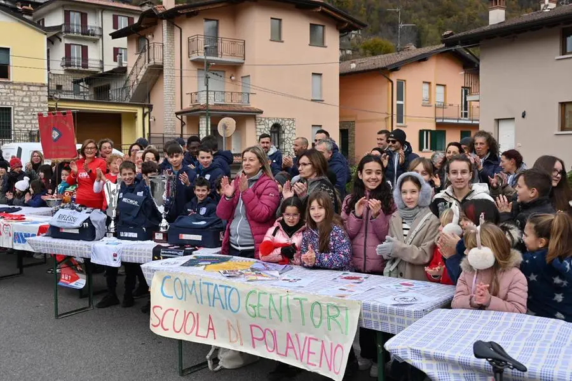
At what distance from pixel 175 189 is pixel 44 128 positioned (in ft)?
9.58

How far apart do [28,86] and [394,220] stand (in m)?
29.9

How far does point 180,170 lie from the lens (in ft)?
23.0

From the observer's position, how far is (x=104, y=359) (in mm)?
5184

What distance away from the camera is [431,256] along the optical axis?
4430 mm

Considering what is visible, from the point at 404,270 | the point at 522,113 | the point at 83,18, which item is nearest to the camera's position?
the point at 404,270

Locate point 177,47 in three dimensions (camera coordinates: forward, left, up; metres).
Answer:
(32.00, 6.06, 7.95)

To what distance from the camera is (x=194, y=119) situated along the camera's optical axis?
106 ft

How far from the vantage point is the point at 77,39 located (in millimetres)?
51875

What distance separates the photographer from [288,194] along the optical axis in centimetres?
560

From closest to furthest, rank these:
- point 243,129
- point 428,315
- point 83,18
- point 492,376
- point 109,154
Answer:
point 492,376
point 428,315
point 109,154
point 243,129
point 83,18

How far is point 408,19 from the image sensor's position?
75.8 meters

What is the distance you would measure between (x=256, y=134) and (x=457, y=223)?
93.5 ft

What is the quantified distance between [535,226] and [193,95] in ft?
97.6

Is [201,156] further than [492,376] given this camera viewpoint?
Yes

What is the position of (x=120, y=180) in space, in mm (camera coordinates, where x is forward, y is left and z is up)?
(7008, 2015, 124)

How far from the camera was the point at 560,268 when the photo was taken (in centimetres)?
344

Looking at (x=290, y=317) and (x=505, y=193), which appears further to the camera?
(x=505, y=193)

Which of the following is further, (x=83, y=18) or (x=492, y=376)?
(x=83, y=18)

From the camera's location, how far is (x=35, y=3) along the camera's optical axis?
192 ft

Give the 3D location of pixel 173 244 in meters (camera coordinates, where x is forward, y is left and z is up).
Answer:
(5.95, 1.16, -0.56)

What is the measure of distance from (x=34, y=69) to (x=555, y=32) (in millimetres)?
24917

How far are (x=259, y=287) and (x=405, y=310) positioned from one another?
43.5 inches
